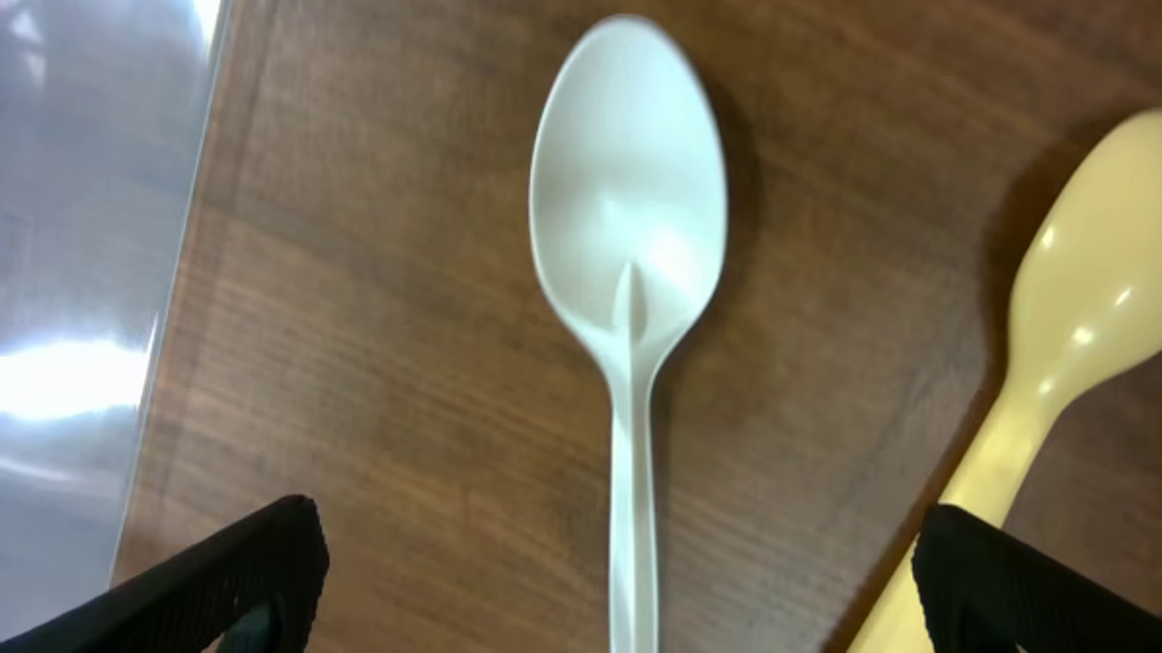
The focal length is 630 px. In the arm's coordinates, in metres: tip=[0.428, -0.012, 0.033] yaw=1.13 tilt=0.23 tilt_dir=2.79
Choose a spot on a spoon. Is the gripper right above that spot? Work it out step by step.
Spoon: at (1120, 266)
Spot straight below the gripper: (621, 431)
Offset right in the picture ~ 0.090 m
Offset up in the picture ~ 0.037 m
Picture right, in the arm's axes = (cos(yaw), sin(yaw)) = (cos(1.13), sin(1.13)) = (0.427, 0.904)
Picture up, in the arm's axes = (-sin(yaw), cos(yaw)) = (-0.904, 0.427)
Move = offset right * picture right + offset up * picture up = 0.090 * (0.427, 0.904) + 0.037 * (-0.904, 0.427) = (0.005, 0.097) m
Goal = tip + move = (0.428, -0.012) + (0.005, 0.097) = (0.433, 0.085) m
Length of the move = sqrt(0.005**2 + 0.097**2) = 0.097 m
Lined up (within 0.02 m)? 0.097 >= 0.02, so no
